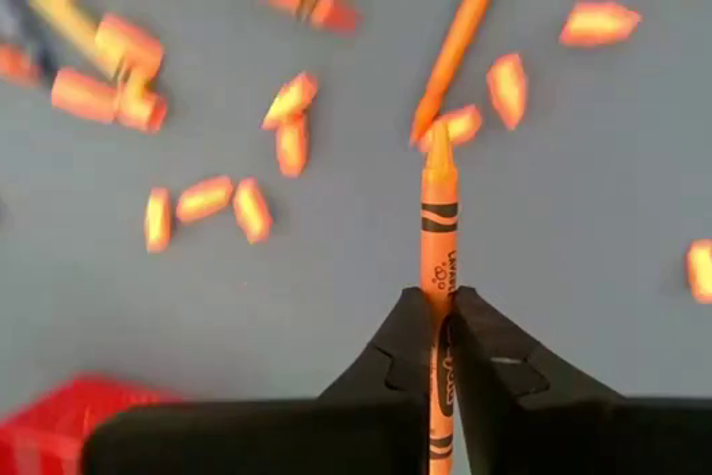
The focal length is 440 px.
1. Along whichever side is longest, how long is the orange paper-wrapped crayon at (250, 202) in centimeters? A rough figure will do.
3 cm
